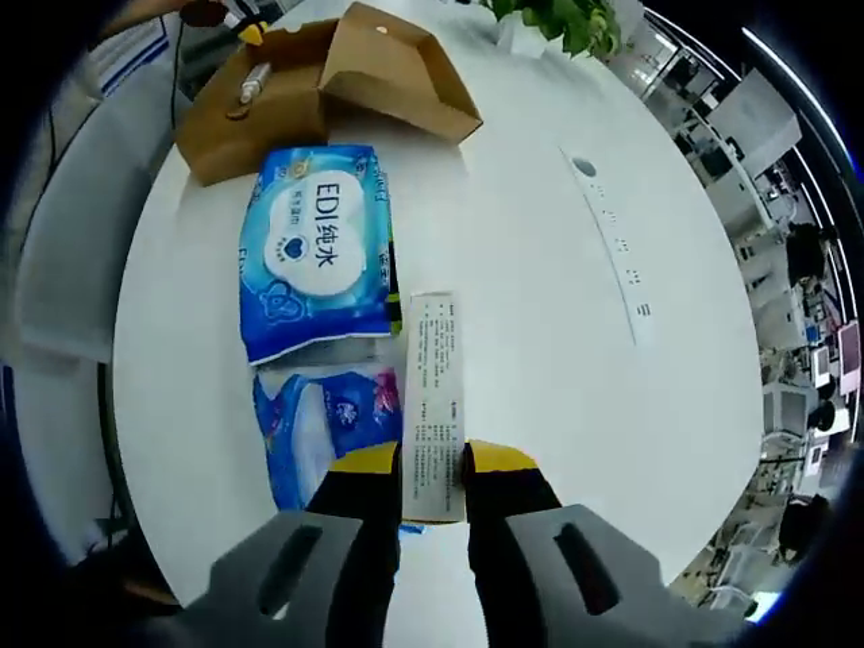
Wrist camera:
If the fingers spread to 50 millimeters, is the long white printed carton @ (435, 405) narrow enough for them? Yes or no? -> yes
Depth from the camera, the long white printed carton @ (435, 405) as reference: is the blue soft wipes packs farther or closer? -> farther
Determine whether the long white printed carton @ (435, 405) is down or up from the blue soft wipes packs in the image. -> down
